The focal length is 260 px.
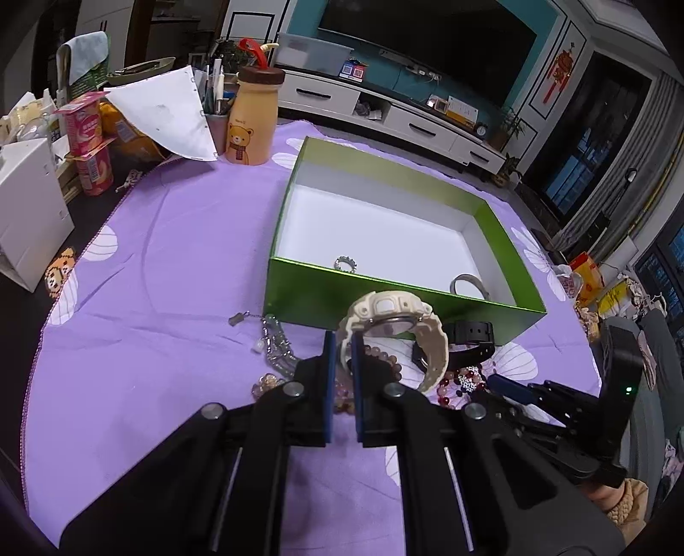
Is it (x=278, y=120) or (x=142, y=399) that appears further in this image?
(x=278, y=120)

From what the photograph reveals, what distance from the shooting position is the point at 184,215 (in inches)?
9.53

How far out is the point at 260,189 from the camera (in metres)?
0.308

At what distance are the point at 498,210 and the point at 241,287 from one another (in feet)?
1.994

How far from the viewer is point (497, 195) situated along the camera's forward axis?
2.070m

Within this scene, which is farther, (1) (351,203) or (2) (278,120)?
(2) (278,120)

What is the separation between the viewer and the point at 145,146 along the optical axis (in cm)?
24.2

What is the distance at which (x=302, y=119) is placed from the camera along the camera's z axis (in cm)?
161.6

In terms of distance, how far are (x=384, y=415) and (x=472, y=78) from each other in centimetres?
242.8

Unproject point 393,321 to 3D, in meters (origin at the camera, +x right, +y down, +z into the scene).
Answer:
(0.027, 0.026, 0.135)

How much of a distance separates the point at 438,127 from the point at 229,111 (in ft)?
6.111

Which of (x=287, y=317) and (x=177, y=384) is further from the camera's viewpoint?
(x=287, y=317)

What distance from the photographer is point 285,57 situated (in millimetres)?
1245

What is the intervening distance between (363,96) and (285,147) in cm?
158.6

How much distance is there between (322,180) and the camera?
1.080 ft

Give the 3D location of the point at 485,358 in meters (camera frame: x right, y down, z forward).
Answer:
(0.128, 0.078, 0.200)

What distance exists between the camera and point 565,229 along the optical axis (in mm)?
1761
